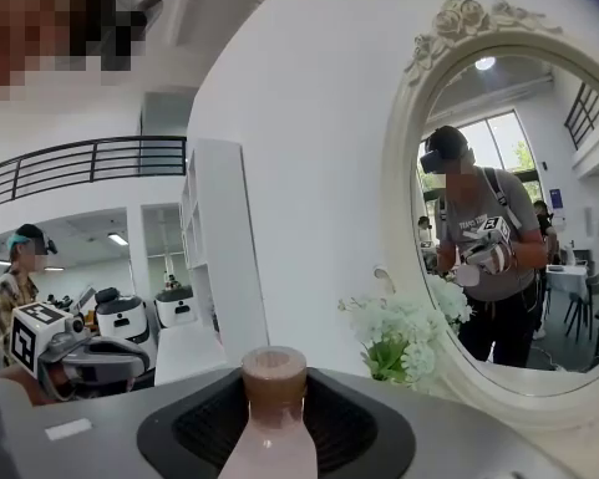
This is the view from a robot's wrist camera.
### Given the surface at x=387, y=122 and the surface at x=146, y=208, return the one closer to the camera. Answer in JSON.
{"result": "surface at x=387, y=122"}

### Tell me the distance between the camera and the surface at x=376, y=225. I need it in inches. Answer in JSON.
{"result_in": 15.0}

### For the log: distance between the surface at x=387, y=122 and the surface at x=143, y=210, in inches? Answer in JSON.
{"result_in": 123.8}

